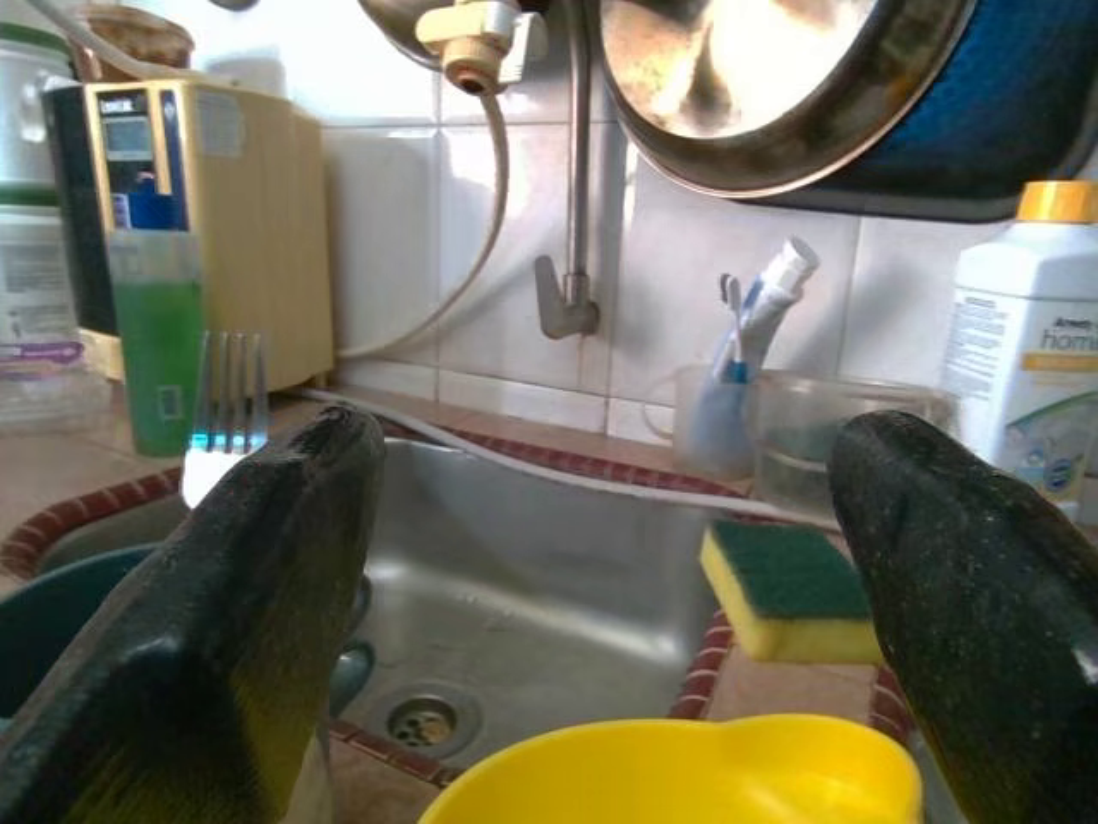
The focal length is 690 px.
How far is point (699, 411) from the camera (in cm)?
54.1
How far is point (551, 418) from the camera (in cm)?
67.6
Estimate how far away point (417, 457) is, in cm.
63.6
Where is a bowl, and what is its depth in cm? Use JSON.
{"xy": [767, 768], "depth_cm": 18.5}
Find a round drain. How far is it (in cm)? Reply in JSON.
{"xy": [421, 721], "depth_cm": 50.5}
